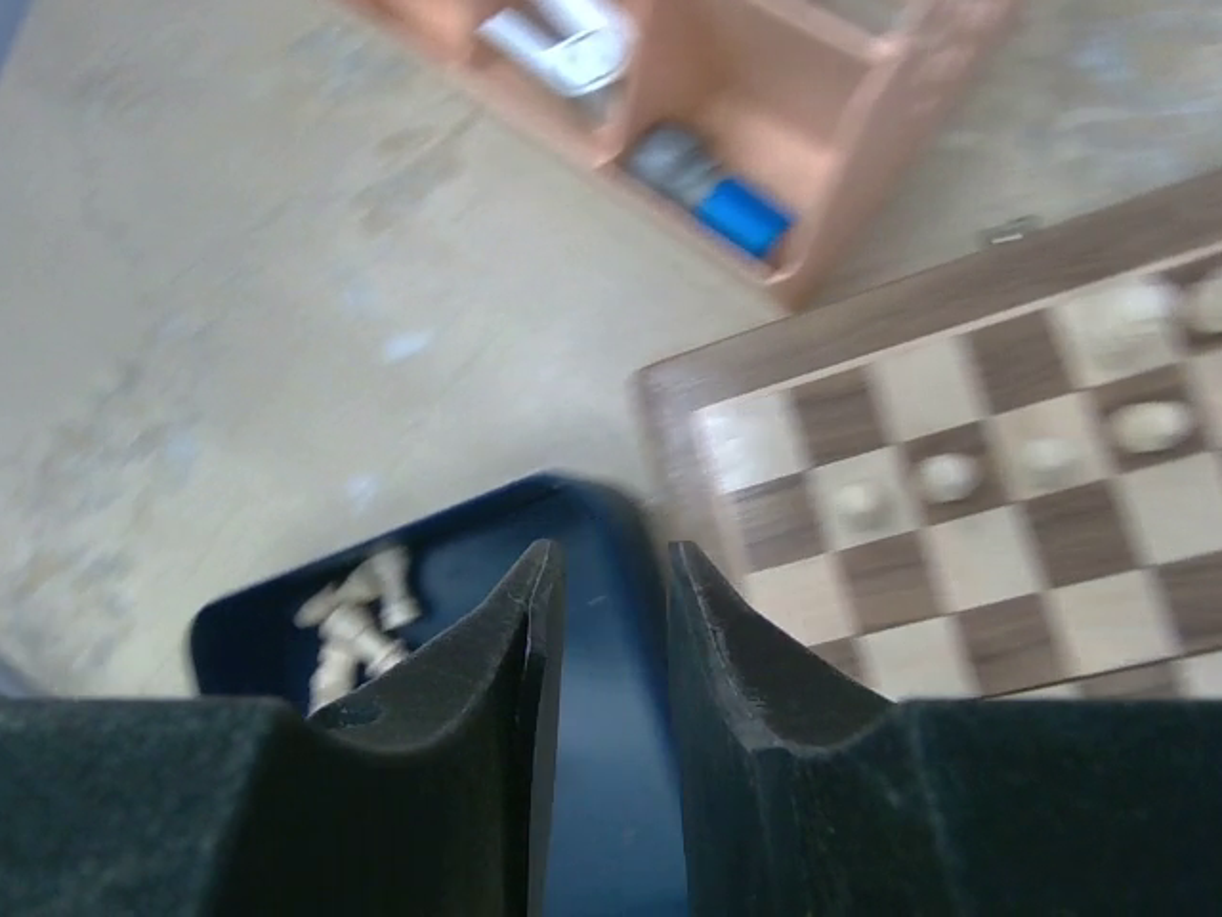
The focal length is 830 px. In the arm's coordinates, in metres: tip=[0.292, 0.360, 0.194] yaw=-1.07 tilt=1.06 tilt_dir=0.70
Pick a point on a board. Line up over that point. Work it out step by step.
Board: pixel (1200, 574)
Where the gripper would land: (768, 568)
Offset right in the image: about 0.137 m
Offset up in the image: about -0.002 m
Image right, in the arm's axes = (cos(yaw), sin(yaw)) = (cos(-1.07), sin(-1.07)) = (0.480, -0.877)
Image up, in the arm's axes = (-sin(yaw), cos(yaw)) = (0.877, 0.480)
Move = offset right * image right + offset up * image up = 0.137 * (0.480, -0.877) + (-0.002) * (0.877, 0.480) = (0.064, -0.121) m
New position = tip + move = (0.292, 0.360) + (0.064, -0.121) = (0.356, 0.239) m
Length of the move = sqrt(0.064^2 + (-0.121)^2) = 0.137 m
Lined up before moving (within 0.02 m)? 0.137 >= 0.02, so no
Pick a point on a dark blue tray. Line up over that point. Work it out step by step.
Dark blue tray: pixel (615, 874)
Where the gripper would land: (768, 568)
Offset right in the image: about -0.063 m
Offset up in the image: about -0.119 m
Image right, in the arm's axes = (cos(yaw), sin(yaw)) = (cos(-1.07), sin(-1.07)) = (0.480, -0.877)
Image up, in the arm's axes = (-sin(yaw), cos(yaw)) = (0.877, 0.480)
Move = offset right * image right + offset up * image up = -0.063 * (0.480, -0.877) + (-0.119) * (0.877, 0.480) = (-0.135, -0.002) m
New position = tip + move = (0.292, 0.360) + (-0.135, -0.002) = (0.157, 0.358) m
Length of the move = sqrt((-0.135)^2 + (-0.002)^2) = 0.135 m
Lined up before moving (within 0.02 m)? 0.135 >= 0.02, so no
